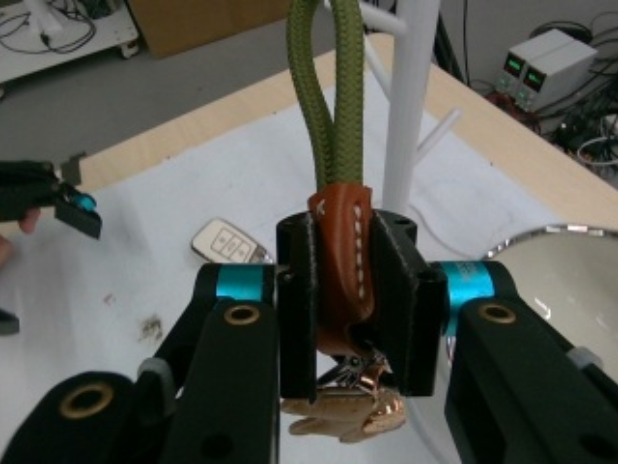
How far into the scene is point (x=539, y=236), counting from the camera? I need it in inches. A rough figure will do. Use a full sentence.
Point (x=539, y=236) sits 9 inches from the camera.
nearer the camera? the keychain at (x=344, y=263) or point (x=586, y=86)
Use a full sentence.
Out of the keychain at (x=344, y=263) and point (x=586, y=86), closest to the camera is the keychain at (x=344, y=263).
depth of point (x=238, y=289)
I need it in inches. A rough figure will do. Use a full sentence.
The z-distance from the camera to point (x=238, y=289) is 3 inches.
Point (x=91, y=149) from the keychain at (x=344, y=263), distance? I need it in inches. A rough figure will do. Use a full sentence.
Taking depth into account, point (x=91, y=149) and the keychain at (x=344, y=263) are 59 inches apart.
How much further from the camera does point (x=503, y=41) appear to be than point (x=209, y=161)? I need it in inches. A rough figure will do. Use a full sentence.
The offset in depth of point (x=503, y=41) relative to point (x=209, y=161) is 48 inches.
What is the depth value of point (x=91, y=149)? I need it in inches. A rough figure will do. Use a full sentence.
Point (x=91, y=149) is at a depth of 54 inches.
